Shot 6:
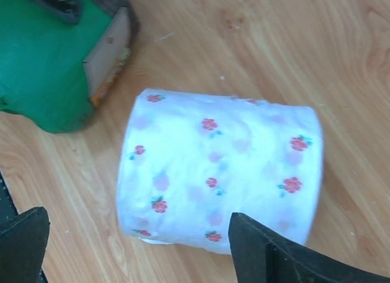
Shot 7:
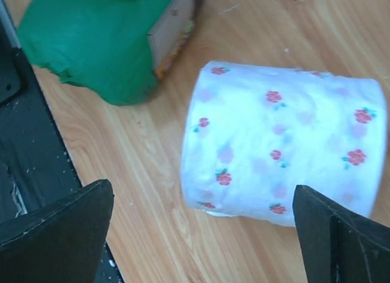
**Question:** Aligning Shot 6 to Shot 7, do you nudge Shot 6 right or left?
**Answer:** right

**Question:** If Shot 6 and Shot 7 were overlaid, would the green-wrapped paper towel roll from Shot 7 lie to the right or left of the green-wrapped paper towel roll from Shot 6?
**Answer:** right

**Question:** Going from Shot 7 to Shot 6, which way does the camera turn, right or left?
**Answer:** right

